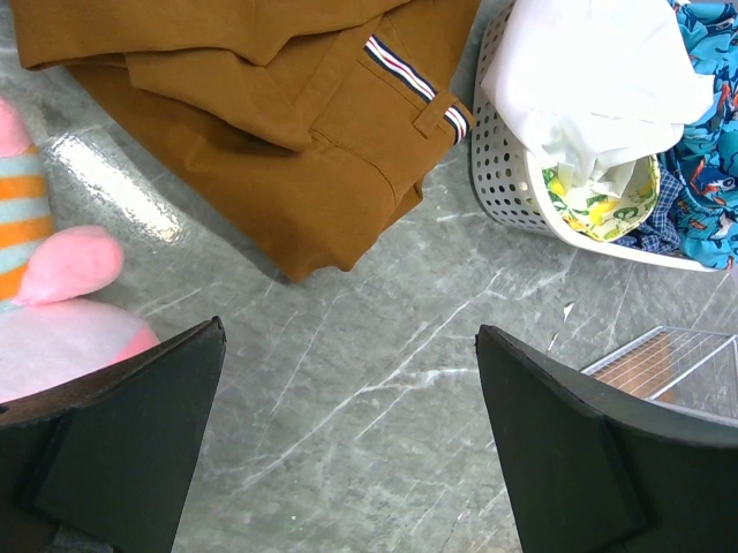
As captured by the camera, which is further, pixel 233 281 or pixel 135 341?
pixel 233 281

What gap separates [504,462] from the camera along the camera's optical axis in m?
0.119

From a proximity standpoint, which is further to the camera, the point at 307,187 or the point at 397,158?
the point at 397,158

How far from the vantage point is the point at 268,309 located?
0.990 feet

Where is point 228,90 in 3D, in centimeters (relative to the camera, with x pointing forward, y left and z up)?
(19.8, 6.1, 8.4)

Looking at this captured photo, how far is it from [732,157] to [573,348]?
0.750 ft

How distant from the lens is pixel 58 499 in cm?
7.1

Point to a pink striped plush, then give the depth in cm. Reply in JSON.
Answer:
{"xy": [52, 312], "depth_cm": 18.5}

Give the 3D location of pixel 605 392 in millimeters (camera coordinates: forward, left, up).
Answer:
(89, -47, -22)

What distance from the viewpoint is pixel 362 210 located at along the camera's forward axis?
24.4cm

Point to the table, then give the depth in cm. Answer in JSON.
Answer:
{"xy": [381, 265], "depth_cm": 34.8}

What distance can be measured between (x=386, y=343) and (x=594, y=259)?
0.281m

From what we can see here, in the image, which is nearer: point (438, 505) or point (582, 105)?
point (582, 105)

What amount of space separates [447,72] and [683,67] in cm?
16.0

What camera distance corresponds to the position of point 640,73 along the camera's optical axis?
0.969ft

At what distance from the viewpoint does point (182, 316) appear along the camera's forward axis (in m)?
0.274

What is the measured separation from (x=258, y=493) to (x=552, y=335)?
31.8 cm

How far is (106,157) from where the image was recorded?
0.250 m

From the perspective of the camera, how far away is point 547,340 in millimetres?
454
